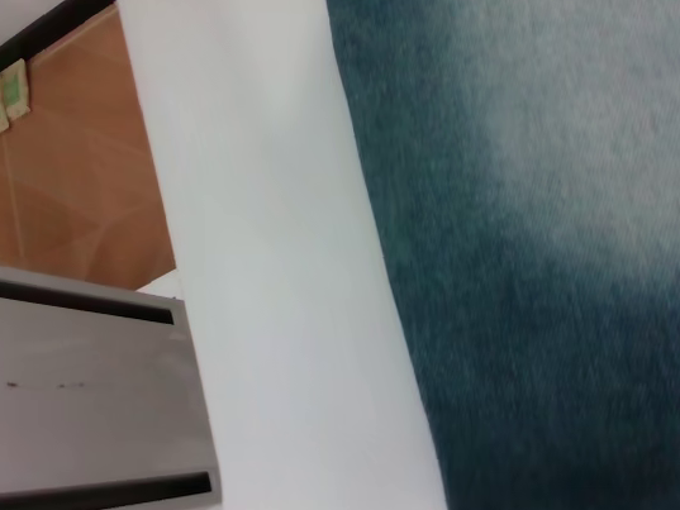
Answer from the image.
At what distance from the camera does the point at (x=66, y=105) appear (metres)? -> 1.406 m
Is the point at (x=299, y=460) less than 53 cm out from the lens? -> yep
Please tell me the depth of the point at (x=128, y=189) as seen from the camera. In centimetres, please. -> 130.4 cm
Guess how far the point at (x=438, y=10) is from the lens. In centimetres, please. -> 24.6 cm
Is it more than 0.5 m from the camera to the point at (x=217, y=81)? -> nope
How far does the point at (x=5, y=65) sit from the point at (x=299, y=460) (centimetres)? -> 146.1 cm
